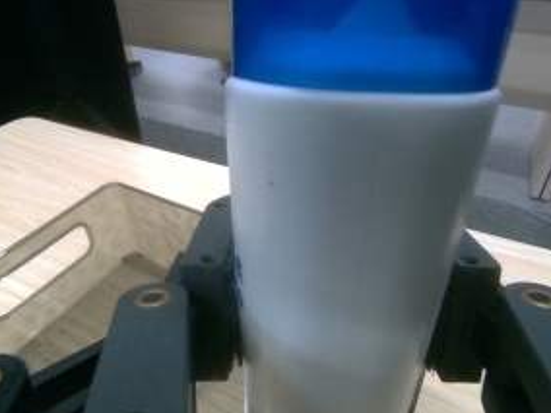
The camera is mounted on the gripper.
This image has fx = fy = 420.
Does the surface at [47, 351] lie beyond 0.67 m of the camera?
Nope.
